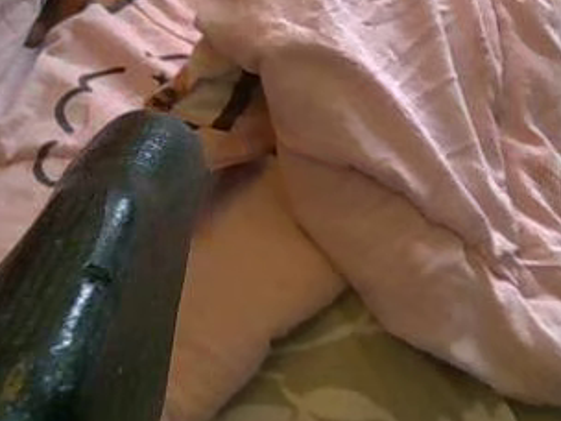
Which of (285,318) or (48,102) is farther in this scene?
(48,102)

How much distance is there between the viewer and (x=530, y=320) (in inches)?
11.95

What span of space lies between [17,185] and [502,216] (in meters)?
0.22

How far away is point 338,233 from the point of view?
1.014ft

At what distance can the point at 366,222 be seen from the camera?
30.4cm

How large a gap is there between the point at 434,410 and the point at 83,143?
0.659 feet

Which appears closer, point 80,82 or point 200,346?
point 200,346

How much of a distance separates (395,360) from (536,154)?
0.12m

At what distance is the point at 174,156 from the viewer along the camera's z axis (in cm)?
9.4

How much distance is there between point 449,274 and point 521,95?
0.11 m

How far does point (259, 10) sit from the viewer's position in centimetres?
30.7

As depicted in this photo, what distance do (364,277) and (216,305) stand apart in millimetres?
60

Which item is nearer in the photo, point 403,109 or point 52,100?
point 403,109

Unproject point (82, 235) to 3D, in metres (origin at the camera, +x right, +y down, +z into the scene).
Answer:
(-0.018, 0.002, 0.071)

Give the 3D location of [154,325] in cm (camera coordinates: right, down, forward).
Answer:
(-1.4, 1.2, 8.4)

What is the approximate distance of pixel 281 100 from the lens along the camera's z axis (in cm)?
30.2

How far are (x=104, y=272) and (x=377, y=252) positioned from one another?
9.58 inches

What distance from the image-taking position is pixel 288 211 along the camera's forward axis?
0.32m

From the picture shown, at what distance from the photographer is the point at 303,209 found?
314 mm

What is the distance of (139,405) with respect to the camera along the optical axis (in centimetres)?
8.0

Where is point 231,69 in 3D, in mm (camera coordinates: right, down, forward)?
(-23, -64, 338)
